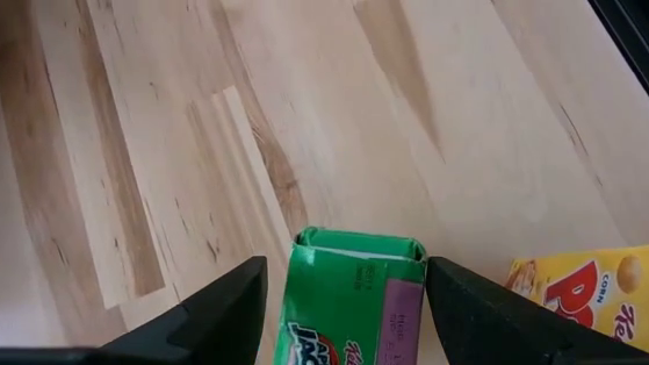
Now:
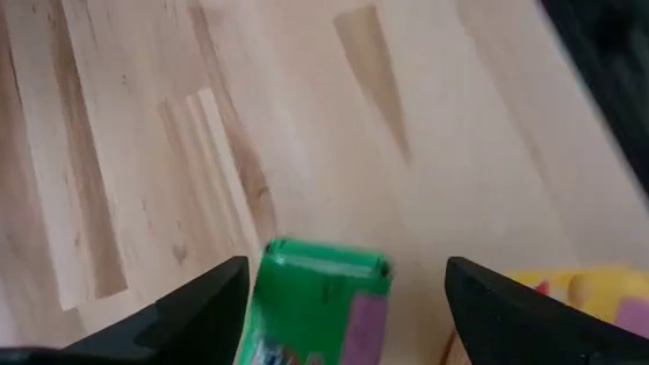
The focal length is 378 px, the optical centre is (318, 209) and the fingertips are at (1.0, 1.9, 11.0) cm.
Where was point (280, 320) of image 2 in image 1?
[315, 309]
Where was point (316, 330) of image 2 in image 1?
[352, 317]
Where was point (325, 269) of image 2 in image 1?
[357, 256]
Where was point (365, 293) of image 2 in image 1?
[398, 278]
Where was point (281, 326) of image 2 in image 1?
[317, 314]
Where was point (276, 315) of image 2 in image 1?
[312, 304]
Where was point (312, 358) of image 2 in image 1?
[350, 346]
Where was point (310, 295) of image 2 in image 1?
[344, 283]
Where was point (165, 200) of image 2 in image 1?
[197, 197]
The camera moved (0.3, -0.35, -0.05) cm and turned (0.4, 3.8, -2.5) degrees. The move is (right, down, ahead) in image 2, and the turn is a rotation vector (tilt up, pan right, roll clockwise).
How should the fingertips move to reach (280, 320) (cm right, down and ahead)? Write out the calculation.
In image 1: (315, 309)
Lens distortion: small
With the camera's turn undone = (315, 309) rotated by (-0.4, -3.8, 2.5) degrees = (285, 311)
Shift in y = 311 - 320 = -9 px, too small to triangulate
Depth by eye ≈ 9.8 cm
Right of the camera = (x - centre x) · depth / focal length = (280 - 318) · 9.8 / 378 = -1.0 cm
Down from the camera = (y - centre y) · depth / focal length = (320 - 209) · 9.8 / 378 = 2.9 cm
From the fingertips = (right, down, depth) - fingertips = (-1.0, 2.9, 9.8) - (1.0, 1.9, 11.0) = (-2.0, 1.0, -1.2) cm
Between the fingers? yes
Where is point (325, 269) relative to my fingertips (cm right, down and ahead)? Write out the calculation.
In image 1: (357, 256)
Lens distortion: small
With the camera's turn undone = (357, 256) rotated by (-0.4, -3.8, 2.5) degrees = (330, 260)
Shift in y = 260 - 269 = -9 px, too small to triangulate
Depth by eye ≈ 10.1 cm
Right of the camera = (x - centre x) · depth / focal length = (325 - 318) · 10.1 / 378 = 0.2 cm
Down from the camera = (y - centre y) · depth / focal length = (269 - 209) · 10.1 / 378 = 1.6 cm
From the fingertips = (right, down, depth) - fingertips = (0.2, 1.6, 10.1) - (1.0, 1.9, 11.0) = (-0.8, -0.3, -0.9) cm
Between the fingers? yes
